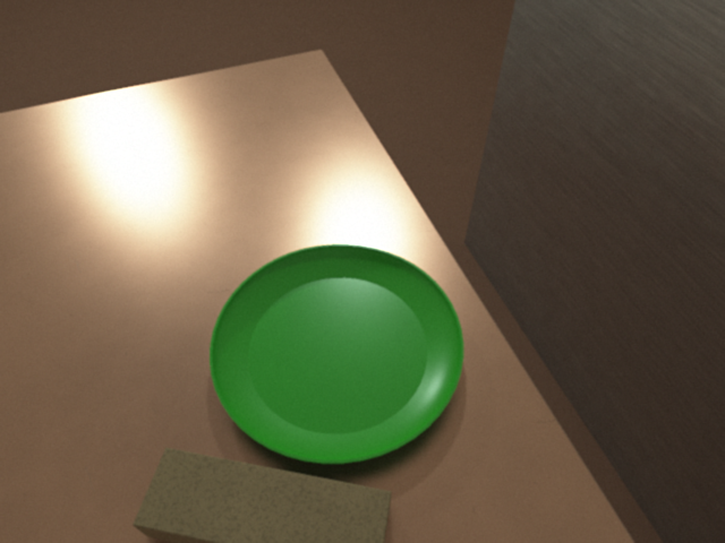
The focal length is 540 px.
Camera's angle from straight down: 39 degrees
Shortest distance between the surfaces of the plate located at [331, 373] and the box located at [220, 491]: 1.3 cm
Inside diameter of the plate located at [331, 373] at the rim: 22.4 cm
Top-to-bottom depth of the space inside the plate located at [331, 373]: 1.9 cm
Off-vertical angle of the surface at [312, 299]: 90 degrees
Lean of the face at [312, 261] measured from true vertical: 58 degrees
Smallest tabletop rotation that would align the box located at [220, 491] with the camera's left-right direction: 11 degrees
